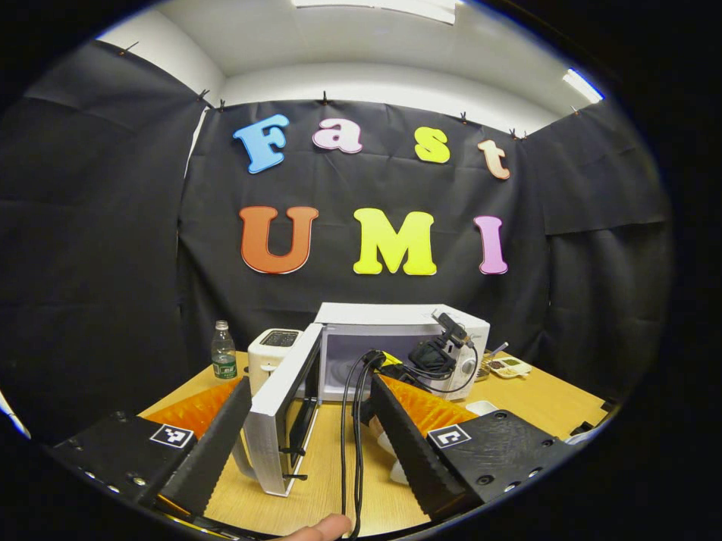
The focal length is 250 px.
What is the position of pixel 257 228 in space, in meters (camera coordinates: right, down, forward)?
(-0.381, -0.183, 0.833)

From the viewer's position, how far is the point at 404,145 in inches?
37.59

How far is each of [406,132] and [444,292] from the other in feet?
2.710

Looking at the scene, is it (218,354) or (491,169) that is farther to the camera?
(491,169)

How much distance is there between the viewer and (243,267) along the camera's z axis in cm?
81.2

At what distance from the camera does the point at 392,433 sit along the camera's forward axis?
0.324 feet

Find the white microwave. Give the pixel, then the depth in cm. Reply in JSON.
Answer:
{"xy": [400, 318], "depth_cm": 52.5}

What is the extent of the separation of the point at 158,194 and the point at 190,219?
0.579 ft

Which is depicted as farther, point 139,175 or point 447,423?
point 139,175

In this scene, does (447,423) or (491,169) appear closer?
(447,423)

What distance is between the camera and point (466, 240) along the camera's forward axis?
3.109 ft

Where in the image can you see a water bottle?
[224,351]

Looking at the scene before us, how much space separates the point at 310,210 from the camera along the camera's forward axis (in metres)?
0.884

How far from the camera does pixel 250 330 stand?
809mm

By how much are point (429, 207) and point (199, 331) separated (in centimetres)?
109.2

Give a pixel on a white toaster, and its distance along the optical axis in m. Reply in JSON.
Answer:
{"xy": [274, 347], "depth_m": 0.472}

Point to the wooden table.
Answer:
(532, 398)

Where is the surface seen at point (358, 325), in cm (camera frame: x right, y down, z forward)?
(-0.3, 11.9, 45.5)

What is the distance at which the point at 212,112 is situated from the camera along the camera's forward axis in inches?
30.08

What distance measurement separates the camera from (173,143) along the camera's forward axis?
0.608 metres

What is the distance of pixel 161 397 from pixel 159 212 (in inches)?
31.39
